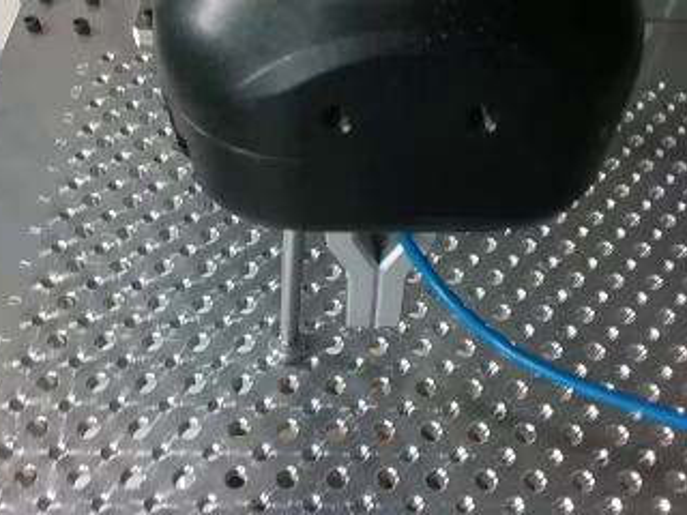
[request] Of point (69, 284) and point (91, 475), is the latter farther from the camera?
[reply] Nope.
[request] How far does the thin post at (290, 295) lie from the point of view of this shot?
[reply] Roughly 25.0 centimetres.
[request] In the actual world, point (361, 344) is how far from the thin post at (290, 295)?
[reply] Roughly 5.9 centimetres.
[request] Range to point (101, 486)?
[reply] Roughly 24.8 centimetres.
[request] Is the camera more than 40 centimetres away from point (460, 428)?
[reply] Nope.
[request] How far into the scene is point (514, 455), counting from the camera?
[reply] Roughly 27.0 centimetres.
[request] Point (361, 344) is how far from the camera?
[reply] Roughly 29.4 centimetres.
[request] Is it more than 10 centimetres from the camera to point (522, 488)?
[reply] Yep.
